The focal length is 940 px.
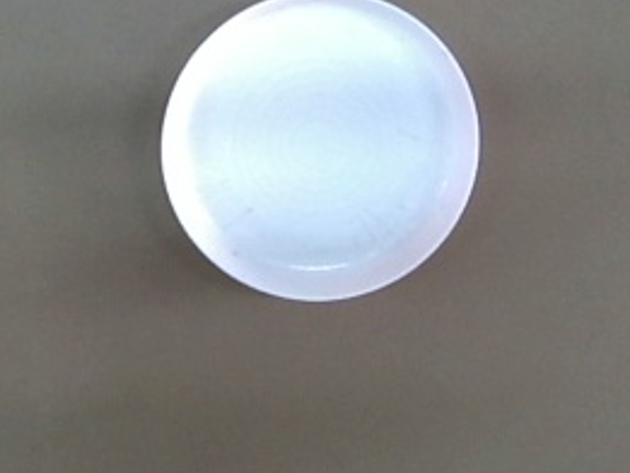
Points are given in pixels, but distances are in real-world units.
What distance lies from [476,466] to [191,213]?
258 millimetres

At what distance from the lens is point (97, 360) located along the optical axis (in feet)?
1.937

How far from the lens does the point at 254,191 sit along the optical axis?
0.564 m

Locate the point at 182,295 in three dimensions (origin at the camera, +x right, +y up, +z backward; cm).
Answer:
(-8.3, -3.7, -58.3)

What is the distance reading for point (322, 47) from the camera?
54.0cm

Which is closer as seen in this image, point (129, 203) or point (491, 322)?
point (129, 203)

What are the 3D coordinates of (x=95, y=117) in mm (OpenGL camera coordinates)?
(-131, 71, -544)

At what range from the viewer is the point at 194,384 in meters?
0.601

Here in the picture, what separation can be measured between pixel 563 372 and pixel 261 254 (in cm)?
21.2

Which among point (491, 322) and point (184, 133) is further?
point (491, 322)

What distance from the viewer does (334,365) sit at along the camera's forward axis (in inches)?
23.86

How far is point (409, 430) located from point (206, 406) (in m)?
0.133

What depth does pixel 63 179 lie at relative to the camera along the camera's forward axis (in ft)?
1.815

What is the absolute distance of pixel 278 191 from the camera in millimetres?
565

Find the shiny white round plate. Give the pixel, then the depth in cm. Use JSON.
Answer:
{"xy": [322, 146], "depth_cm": 55.9}

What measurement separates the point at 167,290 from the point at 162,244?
0.099 ft

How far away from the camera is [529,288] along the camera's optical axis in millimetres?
601
